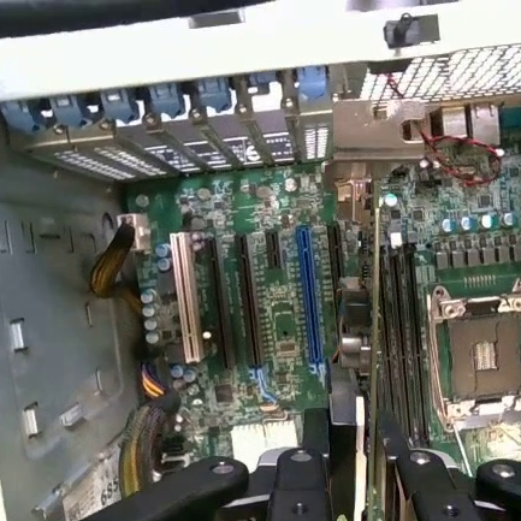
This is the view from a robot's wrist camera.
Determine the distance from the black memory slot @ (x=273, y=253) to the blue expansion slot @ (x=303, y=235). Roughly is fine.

approx. 1 in

